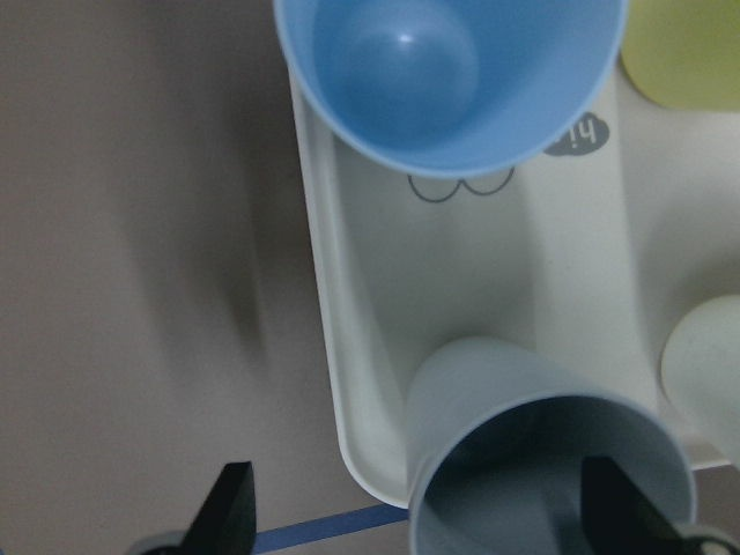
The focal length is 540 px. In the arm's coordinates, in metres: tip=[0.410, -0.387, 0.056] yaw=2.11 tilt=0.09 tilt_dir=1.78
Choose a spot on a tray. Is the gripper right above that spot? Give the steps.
Tray: pixel (348, 348)
Going straight down, the gripper lands at: (414, 471)
Error right in the picture ≈ -0.017 m
Error up in the picture ≈ 0.023 m
Picture right, in the arm's axes = (cos(yaw), sin(yaw)) = (cos(2.11), sin(2.11)) = (-0.513, 0.858)
Picture up, in the arm's axes = (-sin(yaw), cos(yaw)) = (-0.858, -0.513)
Move = error right × picture right + error up × picture up = -0.017 × (-0.513, 0.858) + 0.023 × (-0.858, -0.513) = (-0.011, -0.026) m
Goal = tip + move = (0.410, -0.387) + (-0.011, -0.026) = (0.399, -0.413) m
Distance to move = √((-0.011)² + (-0.026)²) = 0.028 m
Lined up (within 0.02 m)? 0.028 ≥ 0.02, so no
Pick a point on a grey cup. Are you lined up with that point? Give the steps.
Grey cup: pixel (520, 464)
Going straight down, the gripper lands at: (414, 471)
Error right in the picture ≈ 0.049 m
Error up in the picture ≈ -0.022 m
Picture right, in the arm's axes = (cos(yaw), sin(yaw)) = (cos(2.11), sin(2.11)) = (-0.513, 0.858)
Picture up, in the arm's axes = (-sin(yaw), cos(yaw)) = (-0.858, -0.513)
Move = error right × picture right + error up × picture up = 0.049 × (-0.513, 0.858) + (-0.022) × (-0.858, -0.513) = (-0.006, 0.053) m
Goal = tip + move = (0.410, -0.387) + (-0.006, 0.053) = (0.404, -0.334) m
Distance to move = √((-0.006)² + 0.053²) = 0.053 m
Lined up (within 0.02 m)? 0.053 ≥ 0.02, so no
